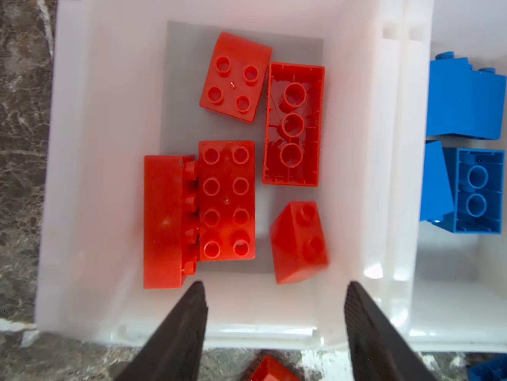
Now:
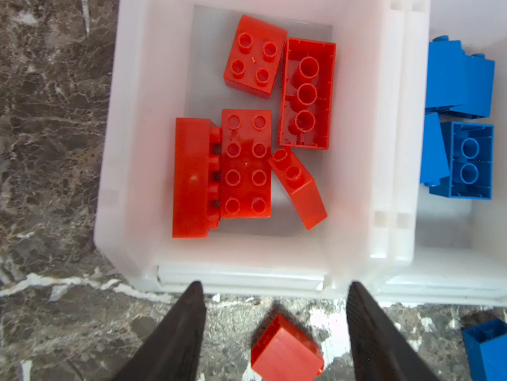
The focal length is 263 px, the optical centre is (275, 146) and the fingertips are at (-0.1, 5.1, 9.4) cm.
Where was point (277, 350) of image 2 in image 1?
out of view
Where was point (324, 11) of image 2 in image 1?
[314, 26]
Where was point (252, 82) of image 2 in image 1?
[232, 109]
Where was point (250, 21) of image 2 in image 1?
[229, 40]
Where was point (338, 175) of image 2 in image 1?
[327, 219]
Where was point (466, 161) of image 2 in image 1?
[473, 191]
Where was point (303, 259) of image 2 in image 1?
[290, 310]
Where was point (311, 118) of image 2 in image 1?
[298, 151]
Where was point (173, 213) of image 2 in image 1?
[144, 261]
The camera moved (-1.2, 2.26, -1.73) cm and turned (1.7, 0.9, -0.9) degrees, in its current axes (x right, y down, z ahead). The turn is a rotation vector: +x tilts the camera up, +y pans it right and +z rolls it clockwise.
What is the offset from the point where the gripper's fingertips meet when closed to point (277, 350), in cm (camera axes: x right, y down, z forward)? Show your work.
Same point in image 1: out of view, so can't triangulate
Depth by eye ~ 17.1 cm
Right of the camera ~ 0.2 cm
Down from the camera ~ 12.4 cm
Offset = (right, down, depth) - fingertips = (0.2, 12.4, 17.1) - (-0.1, 5.1, 9.4) = (0.3, 7.3, 7.7) cm
Would closing now pinch that exact spot? no
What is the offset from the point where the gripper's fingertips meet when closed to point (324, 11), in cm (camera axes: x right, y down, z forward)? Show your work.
Same point in image 1: (314, 26)
Lens distortion: small, but non-square pixels can throw off triangulation
Depth by eye ~ 17.1 cm
Right of the camera ~ 3.2 cm
Down from the camera ~ -8.3 cm
Offset = (right, down, depth) - fingertips = (3.2, -8.3, 17.1) - (-0.1, 5.1, 9.4) = (3.3, -13.4, 7.7) cm
Would closing now pinch that exact spot? no
